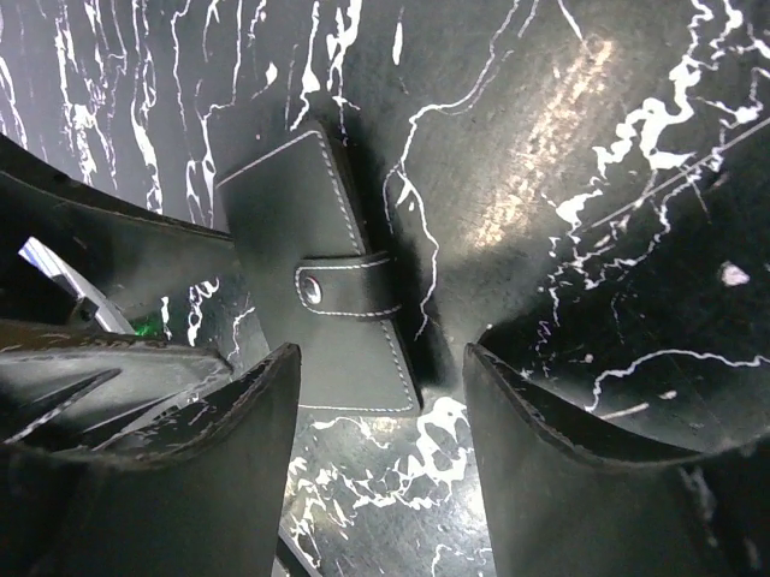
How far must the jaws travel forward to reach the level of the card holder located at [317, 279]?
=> 29 mm
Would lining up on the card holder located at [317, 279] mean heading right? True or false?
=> False
